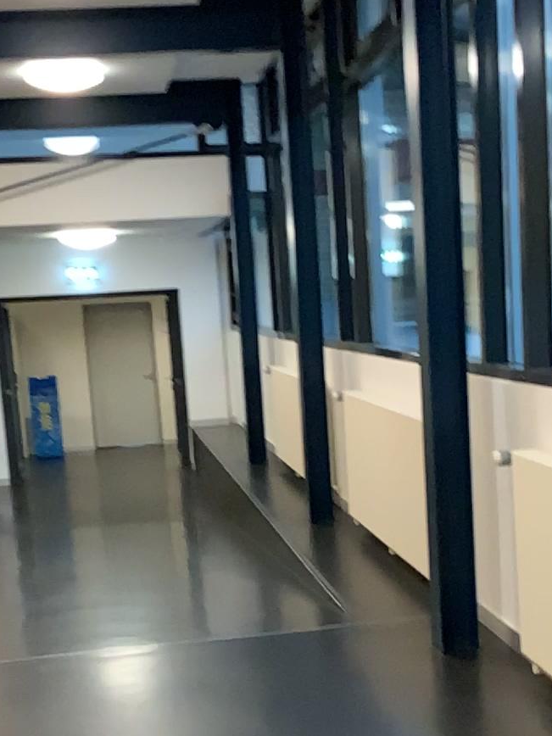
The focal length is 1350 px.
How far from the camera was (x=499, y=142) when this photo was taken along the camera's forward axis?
508cm

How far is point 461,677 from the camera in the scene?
15.6ft

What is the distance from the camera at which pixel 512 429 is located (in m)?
4.91

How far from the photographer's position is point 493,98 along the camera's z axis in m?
5.09
